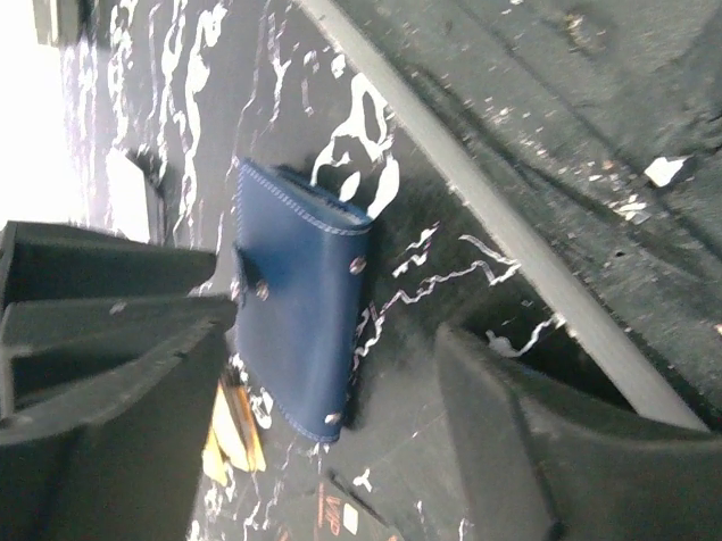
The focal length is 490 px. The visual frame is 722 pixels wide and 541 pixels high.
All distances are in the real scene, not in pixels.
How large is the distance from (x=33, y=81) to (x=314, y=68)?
66.2 cm

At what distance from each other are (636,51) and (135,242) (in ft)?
0.619

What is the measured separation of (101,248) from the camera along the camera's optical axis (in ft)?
0.644

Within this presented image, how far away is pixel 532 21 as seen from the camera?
0.118 meters

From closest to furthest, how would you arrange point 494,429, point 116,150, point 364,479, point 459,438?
point 494,429
point 459,438
point 364,479
point 116,150

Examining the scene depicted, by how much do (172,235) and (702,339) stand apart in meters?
0.336

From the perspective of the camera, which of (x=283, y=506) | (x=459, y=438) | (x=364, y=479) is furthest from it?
(x=283, y=506)

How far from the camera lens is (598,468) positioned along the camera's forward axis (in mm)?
62

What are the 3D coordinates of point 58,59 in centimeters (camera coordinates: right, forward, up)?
(-36.6, 57.2, 25.6)

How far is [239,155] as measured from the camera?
0.246m

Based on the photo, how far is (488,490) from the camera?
0.348 ft

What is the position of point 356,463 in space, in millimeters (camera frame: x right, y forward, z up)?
(-2, 217, -85)

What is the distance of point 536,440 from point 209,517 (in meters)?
0.454

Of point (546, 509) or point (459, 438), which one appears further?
point (459, 438)

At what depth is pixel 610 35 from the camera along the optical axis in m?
0.106

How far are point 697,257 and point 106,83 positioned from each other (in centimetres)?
46.6

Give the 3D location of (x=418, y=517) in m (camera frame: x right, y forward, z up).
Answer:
(0.022, 0.188, -0.095)

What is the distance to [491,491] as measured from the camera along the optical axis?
0.340 ft

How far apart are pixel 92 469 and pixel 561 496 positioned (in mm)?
69

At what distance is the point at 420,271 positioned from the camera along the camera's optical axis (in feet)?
0.526

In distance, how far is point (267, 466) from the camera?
11.95 inches

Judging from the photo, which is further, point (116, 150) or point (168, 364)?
point (116, 150)

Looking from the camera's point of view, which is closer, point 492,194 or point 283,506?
point 492,194
